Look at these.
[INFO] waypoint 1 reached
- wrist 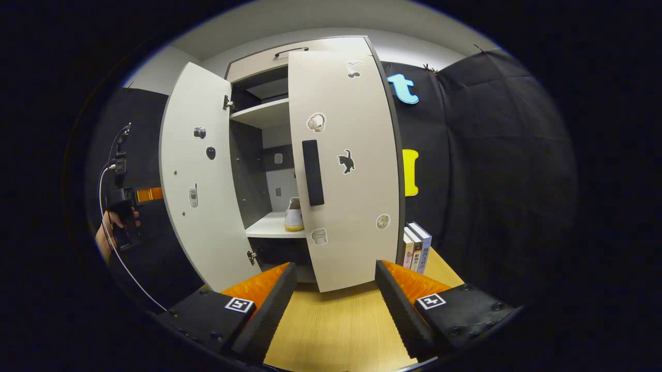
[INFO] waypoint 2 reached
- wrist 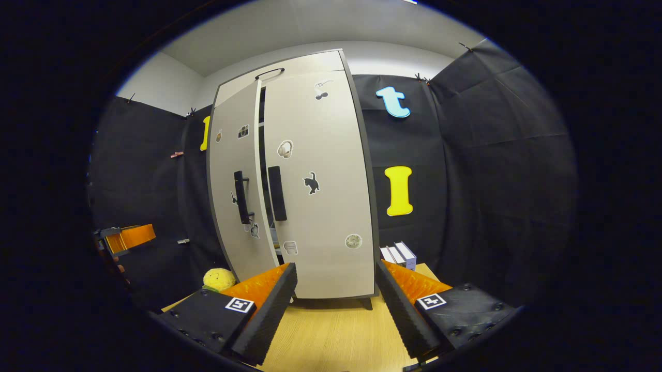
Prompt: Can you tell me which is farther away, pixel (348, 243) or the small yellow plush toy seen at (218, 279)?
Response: the small yellow plush toy seen at (218, 279)

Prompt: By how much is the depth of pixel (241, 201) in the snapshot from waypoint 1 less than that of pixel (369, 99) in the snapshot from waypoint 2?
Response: 0.370 m

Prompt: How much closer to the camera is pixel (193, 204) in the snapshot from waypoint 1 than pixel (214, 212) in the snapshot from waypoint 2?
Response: 0.174 m

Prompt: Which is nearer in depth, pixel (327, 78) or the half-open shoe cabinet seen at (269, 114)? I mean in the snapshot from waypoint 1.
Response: pixel (327, 78)

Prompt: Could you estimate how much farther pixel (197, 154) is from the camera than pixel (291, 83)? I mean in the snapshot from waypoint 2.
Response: 0.503 m

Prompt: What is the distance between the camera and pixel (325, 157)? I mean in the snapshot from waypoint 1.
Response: 0.376 m

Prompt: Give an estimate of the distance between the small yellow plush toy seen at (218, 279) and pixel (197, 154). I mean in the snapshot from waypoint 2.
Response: 0.975 m

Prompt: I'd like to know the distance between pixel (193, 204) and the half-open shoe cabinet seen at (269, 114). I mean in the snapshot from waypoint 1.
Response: 0.424 m

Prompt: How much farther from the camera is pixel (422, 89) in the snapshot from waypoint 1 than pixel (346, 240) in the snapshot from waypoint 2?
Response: 0.385 m

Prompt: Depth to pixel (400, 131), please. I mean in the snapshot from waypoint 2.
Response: 0.866 m

